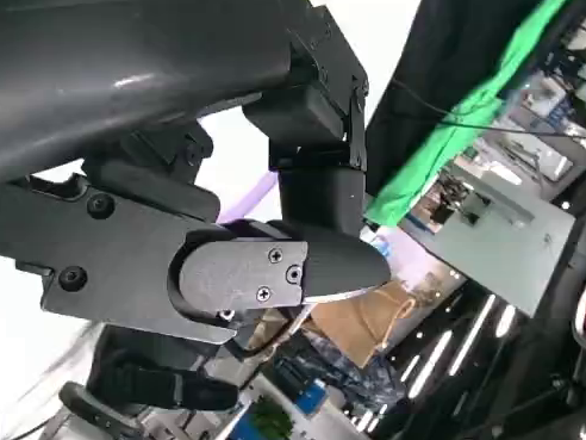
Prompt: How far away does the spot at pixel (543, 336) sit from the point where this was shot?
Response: I'd estimate 175.5 in.

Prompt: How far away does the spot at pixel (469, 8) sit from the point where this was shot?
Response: I'd estimate 29.4 in.

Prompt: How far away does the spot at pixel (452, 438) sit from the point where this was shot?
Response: I'd estimate 187.6 in.

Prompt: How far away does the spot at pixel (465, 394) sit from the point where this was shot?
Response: I'd estimate 205.0 in.

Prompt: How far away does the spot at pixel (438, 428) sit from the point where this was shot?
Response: I'd estimate 206.6 in.

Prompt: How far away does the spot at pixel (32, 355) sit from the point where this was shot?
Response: I'd estimate 13.5 in.

